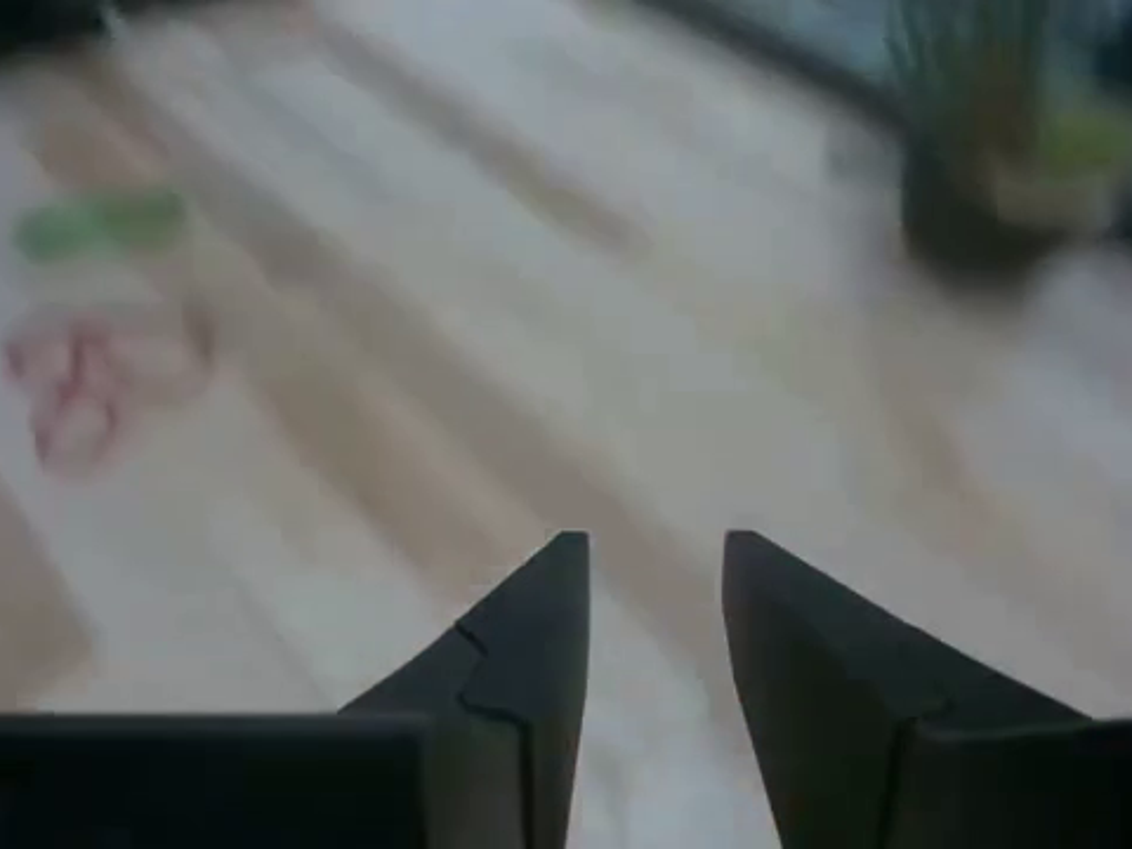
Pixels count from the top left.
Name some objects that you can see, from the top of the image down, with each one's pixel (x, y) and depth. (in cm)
- green marker: [142, 220]; 37.5 cm
- red ring: [20, 352]; 31.9 cm
- red scissors: [86, 373]; 31.4 cm
- red ring: [57, 409]; 30.2 cm

